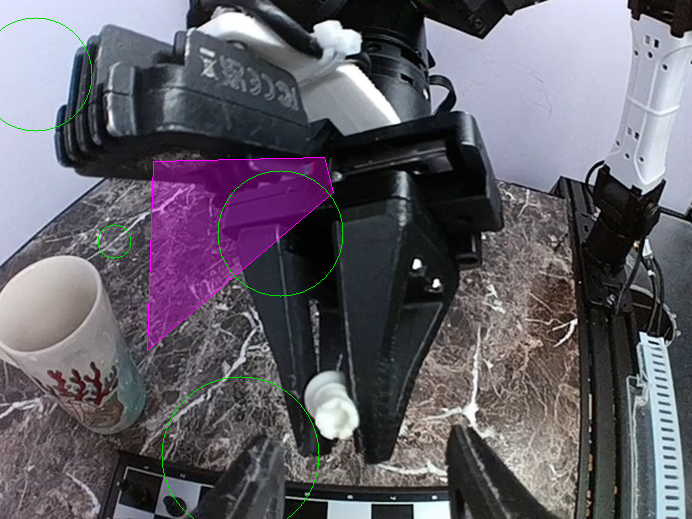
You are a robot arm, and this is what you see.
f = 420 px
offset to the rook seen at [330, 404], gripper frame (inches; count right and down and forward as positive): [-0.4, -0.1, +0.5]
